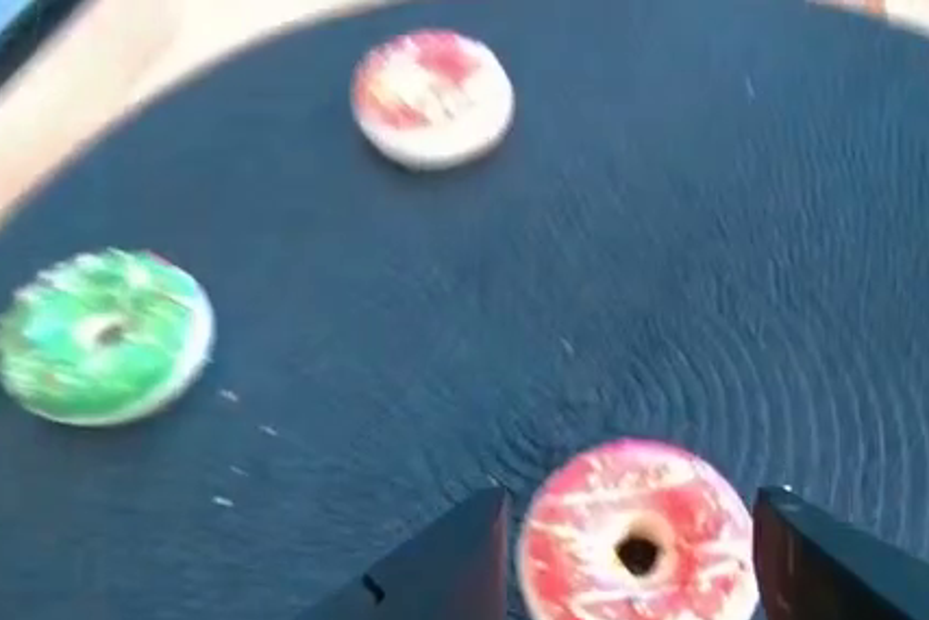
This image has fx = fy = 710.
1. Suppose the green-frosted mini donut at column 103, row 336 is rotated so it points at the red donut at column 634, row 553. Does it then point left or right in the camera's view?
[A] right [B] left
A
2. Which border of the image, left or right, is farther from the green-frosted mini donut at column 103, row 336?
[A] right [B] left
A
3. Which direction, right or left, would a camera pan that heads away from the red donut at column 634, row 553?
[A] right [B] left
B
